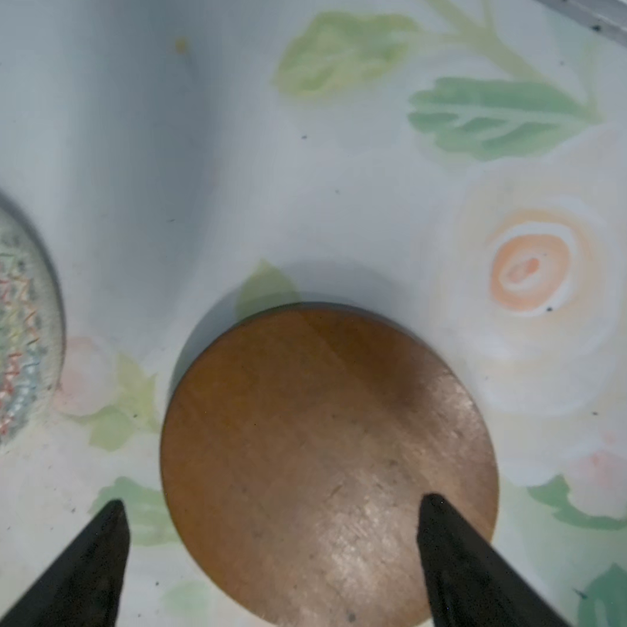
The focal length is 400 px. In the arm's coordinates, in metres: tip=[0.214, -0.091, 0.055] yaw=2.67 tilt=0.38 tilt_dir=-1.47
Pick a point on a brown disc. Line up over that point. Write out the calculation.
Brown disc: at (324, 423)
Going straight down, the gripper lands at: (289, 439)
Offset right in the image: about 0.010 m
Offset up in the image: about 0.006 m
Image right, in the arm's axes = (cos(yaw), sin(yaw)) = (cos(2.67), sin(2.67)) = (-0.891, 0.454)
Image up, in the arm's axes = (-sin(yaw), cos(yaw)) = (-0.454, -0.891)
Move = offset right * image right + offset up * image up = 0.010 * (-0.891, 0.454) + 0.006 * (-0.454, -0.891) = (-0.012, -0.001) m
Target = tip + move = (0.214, -0.091) + (-0.012, -0.001) = (0.202, -0.092) m
Length of the move = sqrt((-0.012)^2 + (-0.001)^2) = 0.012 m
Lined up already (within 0.02 m)? 0.012 < 0.02, so yes
